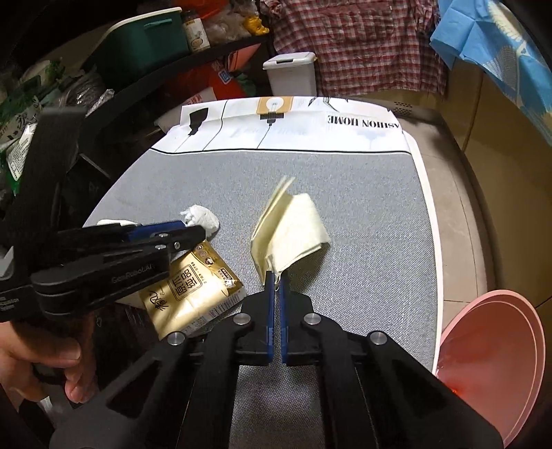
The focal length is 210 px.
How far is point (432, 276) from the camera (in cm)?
12.3
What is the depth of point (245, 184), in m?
0.234
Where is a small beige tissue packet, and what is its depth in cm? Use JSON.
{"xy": [290, 229], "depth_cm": 14.4}
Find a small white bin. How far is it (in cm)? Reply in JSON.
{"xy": [290, 72], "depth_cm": 65.4}
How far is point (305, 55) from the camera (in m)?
0.640
